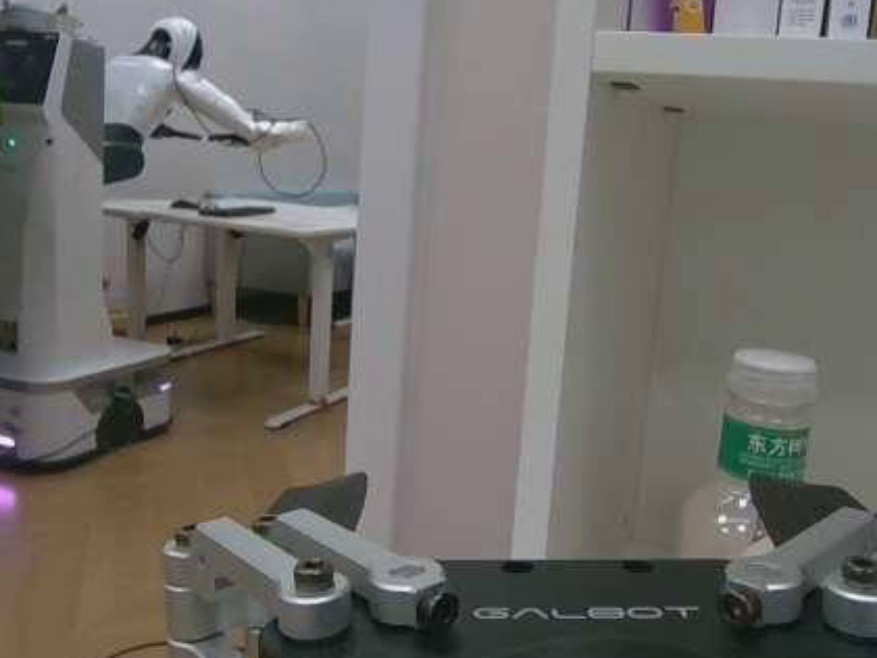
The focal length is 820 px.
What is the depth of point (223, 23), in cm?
442.3
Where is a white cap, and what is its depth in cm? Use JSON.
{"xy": [771, 377], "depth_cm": 37.5}
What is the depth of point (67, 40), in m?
2.258
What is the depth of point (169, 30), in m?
2.749
